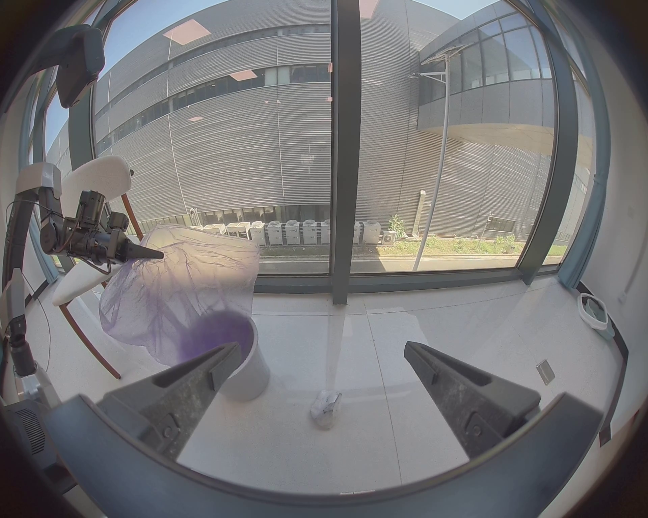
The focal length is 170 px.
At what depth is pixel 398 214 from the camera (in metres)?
0.770

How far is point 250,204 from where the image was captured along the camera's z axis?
28.72 inches

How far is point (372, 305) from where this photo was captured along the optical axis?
0.796 meters

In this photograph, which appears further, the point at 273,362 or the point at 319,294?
the point at 319,294

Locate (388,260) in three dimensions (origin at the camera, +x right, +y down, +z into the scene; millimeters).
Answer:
(344, 3, 899)

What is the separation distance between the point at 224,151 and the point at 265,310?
2.344 feet

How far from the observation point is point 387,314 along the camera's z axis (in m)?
0.748

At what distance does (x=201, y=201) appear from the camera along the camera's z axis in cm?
70.8

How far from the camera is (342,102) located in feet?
1.289

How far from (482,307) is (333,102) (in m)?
1.179

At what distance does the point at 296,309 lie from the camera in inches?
30.64

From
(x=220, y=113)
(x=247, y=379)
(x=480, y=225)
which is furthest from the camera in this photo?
(x=480, y=225)

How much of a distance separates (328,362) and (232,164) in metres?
0.865

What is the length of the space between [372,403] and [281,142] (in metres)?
0.968

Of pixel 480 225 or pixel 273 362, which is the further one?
pixel 480 225

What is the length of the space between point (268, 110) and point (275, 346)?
0.904 meters

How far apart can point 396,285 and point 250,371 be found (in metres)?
0.757

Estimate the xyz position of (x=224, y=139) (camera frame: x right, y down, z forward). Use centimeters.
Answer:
(-40.2, -48.9, 57.0)

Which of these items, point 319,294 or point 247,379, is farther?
point 319,294

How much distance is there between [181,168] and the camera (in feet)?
2.009

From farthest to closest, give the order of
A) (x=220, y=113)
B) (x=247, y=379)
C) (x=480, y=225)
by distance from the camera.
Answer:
(x=480, y=225), (x=220, y=113), (x=247, y=379)

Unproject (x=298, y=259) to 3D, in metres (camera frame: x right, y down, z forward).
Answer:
(-0.127, 0.001, 0.880)

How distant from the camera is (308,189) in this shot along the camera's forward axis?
69.8 centimetres
